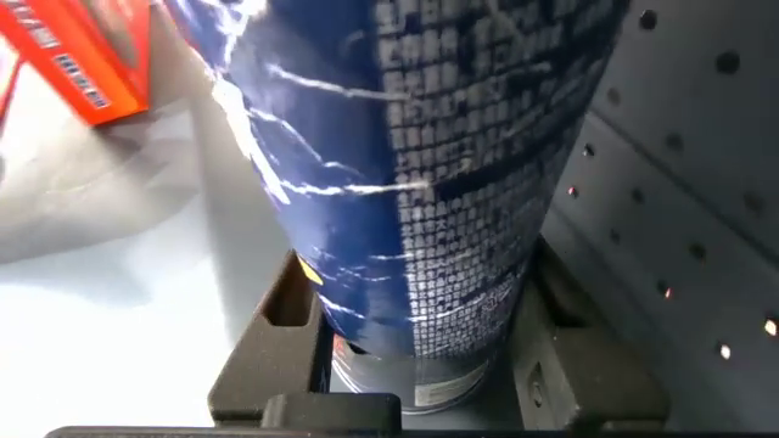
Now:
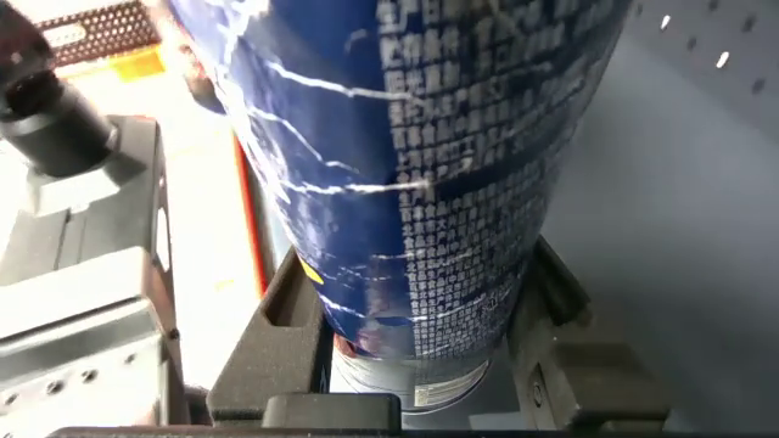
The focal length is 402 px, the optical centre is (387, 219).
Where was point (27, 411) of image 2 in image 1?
out of view
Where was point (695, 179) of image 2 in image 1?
hidden
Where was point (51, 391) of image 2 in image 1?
out of view
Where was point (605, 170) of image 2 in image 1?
hidden
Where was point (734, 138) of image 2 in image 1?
hidden
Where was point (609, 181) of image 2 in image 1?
hidden
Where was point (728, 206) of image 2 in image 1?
hidden
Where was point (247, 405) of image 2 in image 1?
on the gripper
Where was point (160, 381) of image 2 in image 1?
out of view
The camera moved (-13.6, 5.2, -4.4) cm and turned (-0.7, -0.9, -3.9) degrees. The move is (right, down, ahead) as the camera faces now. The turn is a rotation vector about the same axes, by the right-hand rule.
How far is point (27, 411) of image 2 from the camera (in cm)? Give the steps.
Same point in image 1: out of view, so can't triangulate
Depth: about 30.1 cm
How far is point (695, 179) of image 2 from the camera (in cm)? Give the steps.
Same point in image 1: hidden, so can't triangulate
Depth: about 22.7 cm
